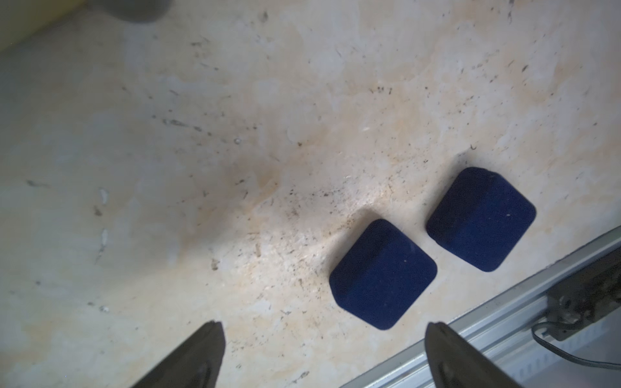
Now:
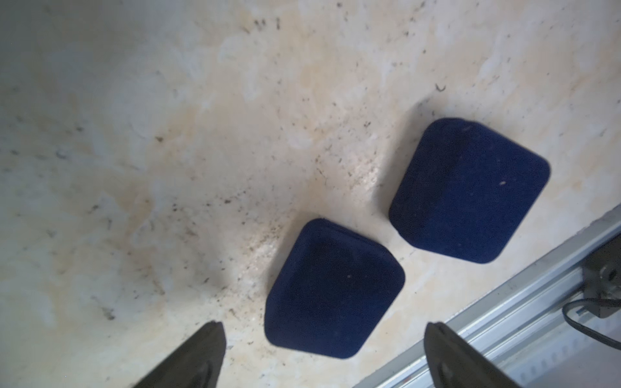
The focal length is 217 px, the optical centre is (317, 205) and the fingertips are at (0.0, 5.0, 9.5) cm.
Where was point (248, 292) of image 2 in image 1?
[317, 267]
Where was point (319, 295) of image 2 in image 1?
[382, 271]
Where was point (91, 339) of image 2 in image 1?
[193, 284]
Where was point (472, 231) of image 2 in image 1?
[485, 245]
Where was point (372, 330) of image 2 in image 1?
[404, 312]
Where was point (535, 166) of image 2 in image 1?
[527, 208]
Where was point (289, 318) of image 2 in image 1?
[358, 285]
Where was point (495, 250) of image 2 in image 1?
[496, 263]
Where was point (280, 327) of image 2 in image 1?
[349, 292]
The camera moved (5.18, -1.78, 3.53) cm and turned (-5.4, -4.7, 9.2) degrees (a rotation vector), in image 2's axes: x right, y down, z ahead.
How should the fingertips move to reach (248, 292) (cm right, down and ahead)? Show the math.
Match in image 1: (317, 267)
Lens distortion: small
With the camera's turn undone = (317, 267) rotated by (5.4, 4.7, -9.2) degrees = (343, 244)
Shift in x = 343 − 248 = 95 px
Pixels from centre = 343 − 317 = 26 px
Depth = (focal length × move right − pixels from centre × move ahead) / shift = (217 × 5.18 − 26 × 3.53) / 95 = (1124.06 − 91.78) / 95 = 1032.28 / 95 = 10.9 cm
Right of the camera ≈ -3.4 cm
Down from the camera ≈ 4.1 cm
Offset = (right, down, depth) − fingertips = (-3.4, 4.1, 10.9) − (0.0, 5.0, 9.5) = (-3.4, -0.9, 1.4) cm
Between the fingers? no
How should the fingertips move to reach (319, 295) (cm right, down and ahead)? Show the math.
Match in image 1: (382, 271)
Lens distortion: small
With the camera's turn undone = (382, 271) rotated by (5.4, 4.7, -9.2) degrees = (408, 238)
Shift in x = 408 − 319 = 89 px
Pixels from centre = 408 − 317 = 91 px
Depth = (focal length × move right − pixels from centre × move ahead) / shift = (217 × 5.18 − 91 × 3.53) / 89 = (1124.06 − 321.23) / 89 = 802.83 / 89 = 9.0 cm
Right of the camera ≈ 0.1 cm
Down from the camera ≈ 3.5 cm
Offset = (right, down, depth) − fingertips = (0.1, 3.5, 9.0) − (0.0, 5.0, 9.5) = (0.1, -1.5, -0.5) cm
Between the fingers? maybe
